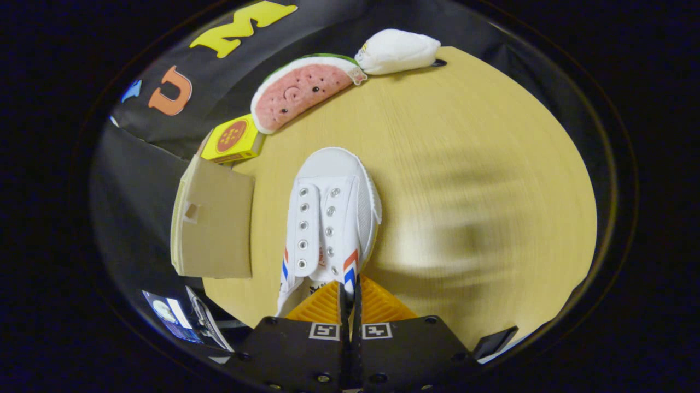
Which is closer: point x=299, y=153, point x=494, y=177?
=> point x=494, y=177
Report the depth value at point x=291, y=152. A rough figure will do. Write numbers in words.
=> three hundred eighteen millimetres
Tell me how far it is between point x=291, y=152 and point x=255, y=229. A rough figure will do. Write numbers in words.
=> one hundred eighty-eight millimetres
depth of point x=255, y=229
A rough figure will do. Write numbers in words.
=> three hundred one millimetres
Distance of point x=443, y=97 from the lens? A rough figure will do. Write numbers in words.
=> one hundred ninety-eight millimetres
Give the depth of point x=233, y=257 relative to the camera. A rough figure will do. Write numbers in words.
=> two hundred fifty-nine millimetres
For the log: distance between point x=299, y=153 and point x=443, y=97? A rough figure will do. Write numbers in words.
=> two hundred seventy-one millimetres
